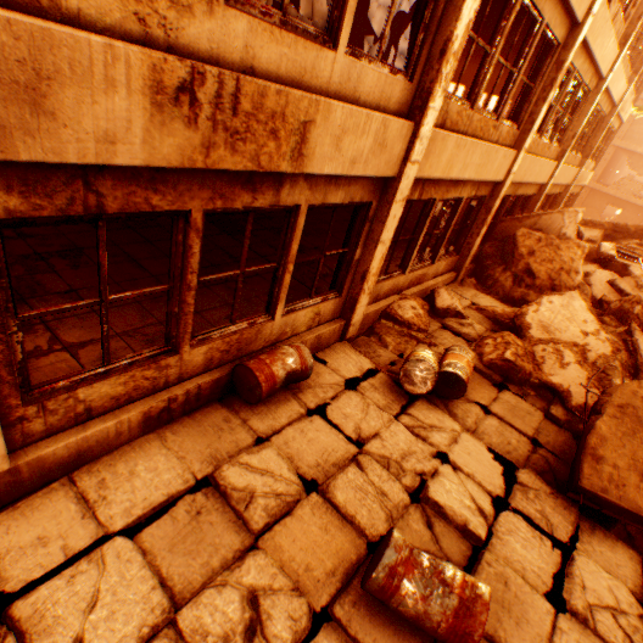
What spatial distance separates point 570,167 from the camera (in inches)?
563

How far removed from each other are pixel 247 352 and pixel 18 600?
10.0 feet

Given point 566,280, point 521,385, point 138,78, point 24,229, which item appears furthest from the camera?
point 566,280

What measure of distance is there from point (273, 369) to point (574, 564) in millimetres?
4021

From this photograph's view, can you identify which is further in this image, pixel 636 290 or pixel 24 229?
pixel 636 290

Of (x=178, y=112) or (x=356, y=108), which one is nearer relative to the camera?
(x=178, y=112)

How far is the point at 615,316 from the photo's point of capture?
8692mm

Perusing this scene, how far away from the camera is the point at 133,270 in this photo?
20.3 feet

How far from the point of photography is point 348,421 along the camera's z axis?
16.9 feet

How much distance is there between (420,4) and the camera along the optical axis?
183 inches

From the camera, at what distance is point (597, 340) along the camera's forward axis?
760 cm

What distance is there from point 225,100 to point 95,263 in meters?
4.15

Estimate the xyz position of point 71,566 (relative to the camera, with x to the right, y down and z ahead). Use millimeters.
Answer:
(-1932, 1908, 3064)

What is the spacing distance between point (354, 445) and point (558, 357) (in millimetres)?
4833

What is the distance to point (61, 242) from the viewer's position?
6.32 meters

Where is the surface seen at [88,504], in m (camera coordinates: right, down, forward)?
(-2.05, 1.63, 3.50)

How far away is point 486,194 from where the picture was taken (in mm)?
9028

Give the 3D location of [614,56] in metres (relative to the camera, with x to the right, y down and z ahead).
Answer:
(8.14, -7.33, 10.65)

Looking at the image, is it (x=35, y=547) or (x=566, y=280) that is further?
(x=566, y=280)

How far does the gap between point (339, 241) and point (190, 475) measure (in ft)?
23.1

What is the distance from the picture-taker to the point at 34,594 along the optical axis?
9.40 feet

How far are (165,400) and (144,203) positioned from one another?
2111 millimetres

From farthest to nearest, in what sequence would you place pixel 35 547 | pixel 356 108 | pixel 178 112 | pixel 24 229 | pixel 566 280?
pixel 566 280 → pixel 24 229 → pixel 356 108 → pixel 35 547 → pixel 178 112
